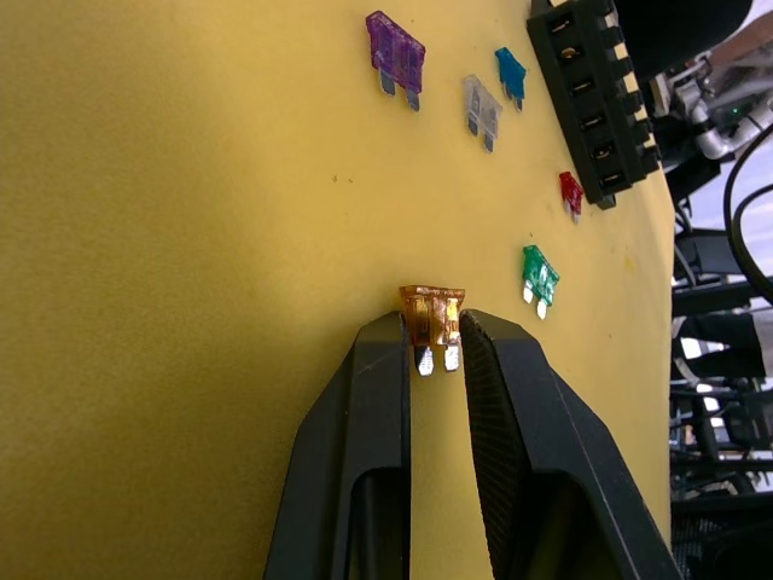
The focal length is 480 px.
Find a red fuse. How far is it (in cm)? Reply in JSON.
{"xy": [570, 187], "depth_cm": 22.5}
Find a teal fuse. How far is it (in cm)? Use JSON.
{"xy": [540, 278], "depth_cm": 16.7}
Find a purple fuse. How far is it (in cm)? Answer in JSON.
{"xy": [395, 51], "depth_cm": 12.6}
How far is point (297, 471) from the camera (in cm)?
6.3
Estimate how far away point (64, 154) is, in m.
0.064
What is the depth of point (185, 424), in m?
0.068
